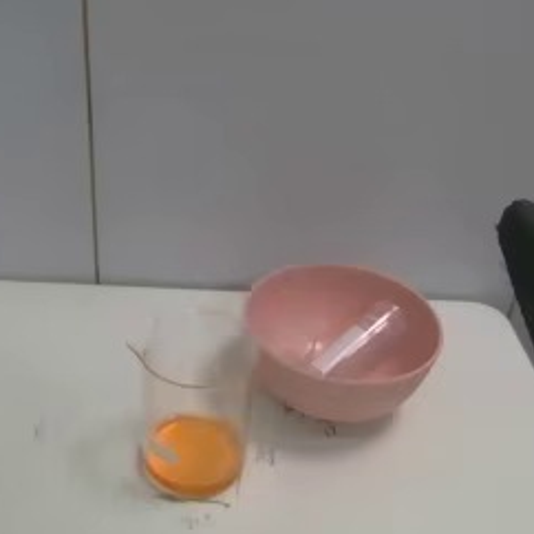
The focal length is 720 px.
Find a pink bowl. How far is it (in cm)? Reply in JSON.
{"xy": [310, 301], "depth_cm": 60.7}
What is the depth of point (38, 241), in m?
0.682
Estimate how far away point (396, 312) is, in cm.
57.2
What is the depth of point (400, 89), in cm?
58.1
